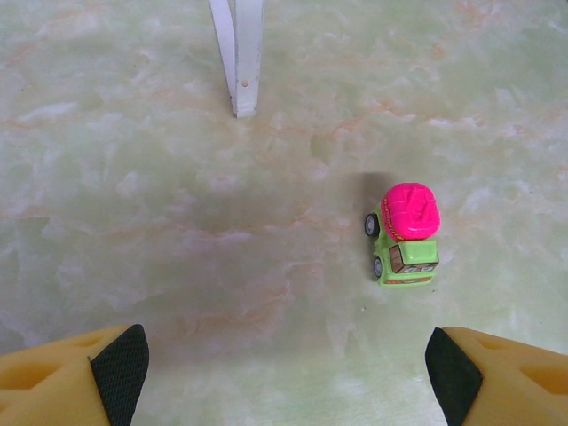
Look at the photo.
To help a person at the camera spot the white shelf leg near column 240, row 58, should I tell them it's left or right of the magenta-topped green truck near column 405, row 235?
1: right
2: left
2
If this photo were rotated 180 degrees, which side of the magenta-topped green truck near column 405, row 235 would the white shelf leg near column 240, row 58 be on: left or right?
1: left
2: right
2
